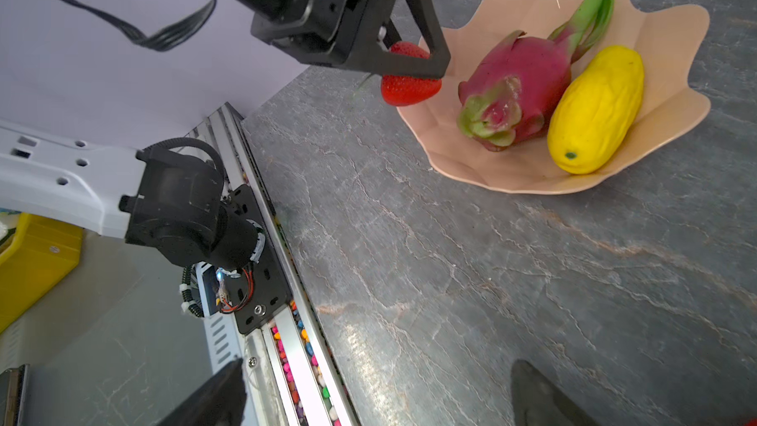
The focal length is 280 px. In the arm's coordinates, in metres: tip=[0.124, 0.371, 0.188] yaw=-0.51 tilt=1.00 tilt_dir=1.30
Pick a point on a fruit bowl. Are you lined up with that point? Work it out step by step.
Fruit bowl: pixel (663, 34)
Where the gripper would land, going straight down: (444, 377)
Error right in the picture ≈ 0.226 m
Error up in the picture ≈ 0.242 m
Picture right, in the arm's axes = (cos(yaw), sin(yaw)) = (cos(-0.51), sin(-0.51)) = (0.873, -0.488)
Picture up, in the arm's axes = (-sin(yaw), cos(yaw)) = (0.488, 0.873)
Move = error right × picture right + error up × picture up = 0.226 × (0.873, -0.488) + 0.242 × (0.488, 0.873) = (0.315, 0.101) m
Goal = tip + move = (0.124, 0.371) + (0.315, 0.101) = (0.439, 0.472) m
Distance to move = √(0.315² + 0.101²) = 0.331 m
Lined up (within 0.02 m)? 0.331 ≥ 0.02, so no
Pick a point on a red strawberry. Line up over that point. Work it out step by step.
Red strawberry: pixel (404, 91)
Where the gripper would land, going straight down: (444, 377)
Error right in the picture ≈ 0.014 m (as if seen from straight overhead; perspective puts the point's pixel left of the landing spot)
Error up in the picture ≈ 0.153 m
Picture right, in the arm's axes = (cos(yaw), sin(yaw)) = (cos(-0.51), sin(-0.51)) = (0.873, -0.488)
Picture up, in the arm's axes = (-sin(yaw), cos(yaw)) = (0.488, 0.873)
Move = error right × picture right + error up × picture up = 0.014 × (0.873, -0.488) + 0.153 × (0.488, 0.873) = (0.087, 0.127) m
Goal = tip + move = (0.124, 0.371) + (0.087, 0.127) = (0.211, 0.498) m
Distance to move = √(0.087² + 0.127²) = 0.154 m
Lined up before the move (within 0.02 m)? 0.154 ≥ 0.02, so no
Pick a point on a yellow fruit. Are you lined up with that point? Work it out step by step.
Yellow fruit: pixel (599, 104)
Where the gripper would land, going straight down: (444, 377)
Error right in the picture ≈ 0.146 m
Error up in the picture ≈ 0.165 m
Picture right, in the arm's axes = (cos(yaw), sin(yaw)) = (cos(-0.51), sin(-0.51)) = (0.873, -0.488)
Picture up, in the arm's axes = (-sin(yaw), cos(yaw)) = (0.488, 0.873)
Move = error right × picture right + error up × picture up = 0.146 × (0.873, -0.488) + 0.165 × (0.488, 0.873) = (0.208, 0.073) m
Goal = tip + move = (0.124, 0.371) + (0.208, 0.073) = (0.332, 0.444) m
Distance to move = √(0.208² + 0.073²) = 0.220 m
Lined up (within 0.02 m)? 0.220 ≥ 0.02, so no
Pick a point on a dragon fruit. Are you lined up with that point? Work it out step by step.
Dragon fruit: pixel (510, 95)
Where the gripper would land, going straight down: (444, 377)
Error right in the picture ≈ 0.092 m
Error up in the picture ≈ 0.195 m
Picture right, in the arm's axes = (cos(yaw), sin(yaw)) = (cos(-0.51), sin(-0.51)) = (0.873, -0.488)
Picture up, in the arm's axes = (-sin(yaw), cos(yaw)) = (0.488, 0.873)
Move = error right × picture right + error up × picture up = 0.092 × (0.873, -0.488) + 0.195 × (0.488, 0.873) = (0.175, 0.125) m
Goal = tip + move = (0.124, 0.371) + (0.175, 0.125) = (0.299, 0.496) m
Distance to move = √(0.175² + 0.125²) = 0.215 m
Lined up (within 0.02 m)? 0.215 ≥ 0.02, so no
